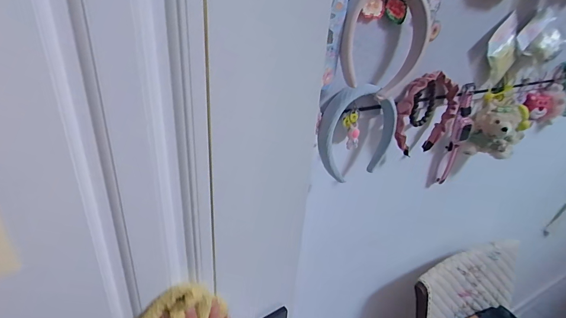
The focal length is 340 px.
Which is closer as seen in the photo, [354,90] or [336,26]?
[336,26]

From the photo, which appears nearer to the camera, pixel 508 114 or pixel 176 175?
pixel 176 175

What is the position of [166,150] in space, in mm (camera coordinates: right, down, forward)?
(-100, -7, 290)

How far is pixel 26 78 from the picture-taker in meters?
0.210

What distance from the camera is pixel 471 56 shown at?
2.012 ft

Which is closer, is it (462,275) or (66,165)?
(66,165)

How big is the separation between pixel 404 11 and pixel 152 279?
1.581ft

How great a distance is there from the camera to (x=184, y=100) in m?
0.278

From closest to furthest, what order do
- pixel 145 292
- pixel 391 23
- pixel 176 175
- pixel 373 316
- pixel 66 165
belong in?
pixel 66 165
pixel 176 175
pixel 145 292
pixel 391 23
pixel 373 316

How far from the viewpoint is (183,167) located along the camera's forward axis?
0.307 metres

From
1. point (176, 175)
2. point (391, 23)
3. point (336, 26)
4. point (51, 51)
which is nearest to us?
point (51, 51)

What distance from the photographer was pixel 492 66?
62.0 cm

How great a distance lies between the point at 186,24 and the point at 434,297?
874 mm

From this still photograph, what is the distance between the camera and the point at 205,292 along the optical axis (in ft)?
1.226

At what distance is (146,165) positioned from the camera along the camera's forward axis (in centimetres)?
28.4

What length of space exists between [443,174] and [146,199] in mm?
643

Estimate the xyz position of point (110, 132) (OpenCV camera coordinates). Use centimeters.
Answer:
(-13.1, -2.0, 25.6)

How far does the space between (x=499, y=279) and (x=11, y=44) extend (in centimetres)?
117.4

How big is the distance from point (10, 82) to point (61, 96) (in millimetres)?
27

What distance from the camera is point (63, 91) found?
0.733ft

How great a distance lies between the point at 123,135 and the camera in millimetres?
262

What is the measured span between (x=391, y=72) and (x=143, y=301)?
18.11 inches

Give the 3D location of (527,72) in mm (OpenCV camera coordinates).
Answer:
(486, -172, 671)
